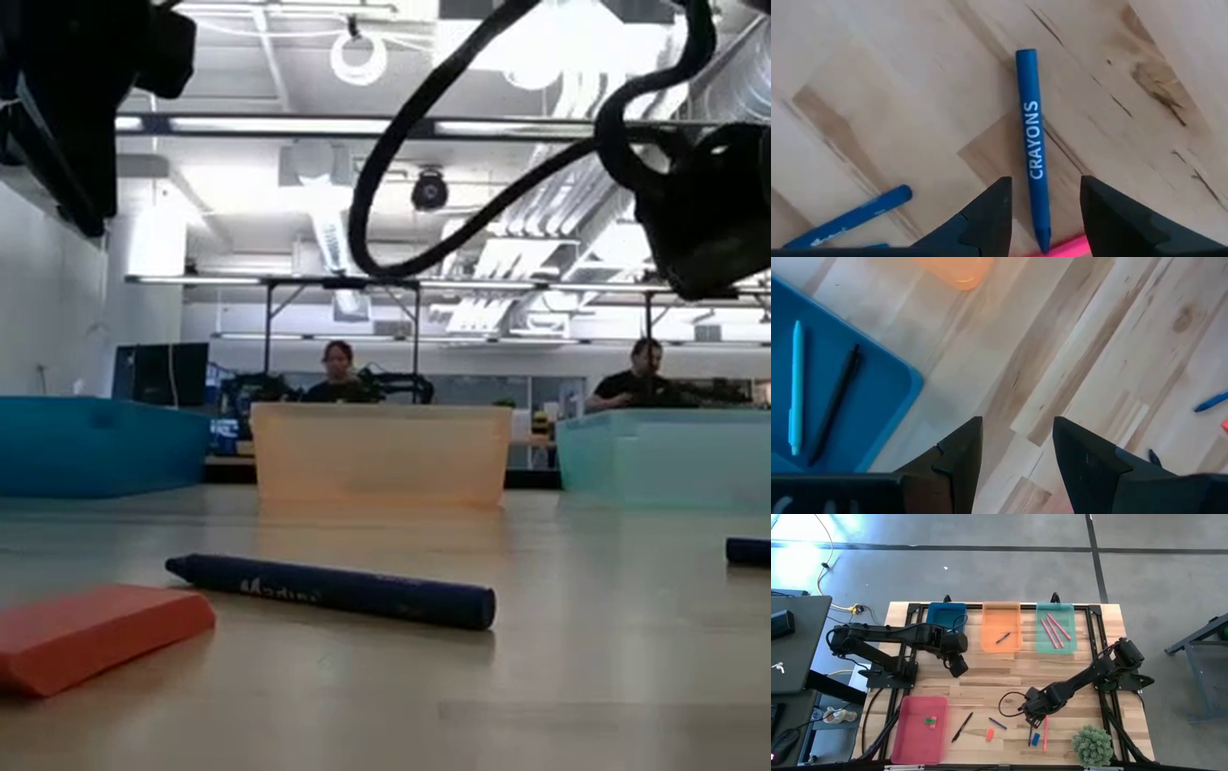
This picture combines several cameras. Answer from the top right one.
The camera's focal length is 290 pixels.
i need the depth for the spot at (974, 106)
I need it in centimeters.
11.8 cm
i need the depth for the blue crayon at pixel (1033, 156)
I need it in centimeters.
11.2 cm
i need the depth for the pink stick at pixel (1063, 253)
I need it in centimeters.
12.6 cm
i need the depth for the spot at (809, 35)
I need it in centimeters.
12.3 cm
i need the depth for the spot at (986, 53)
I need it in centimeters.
11.1 cm
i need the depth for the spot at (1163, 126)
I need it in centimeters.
10.6 cm
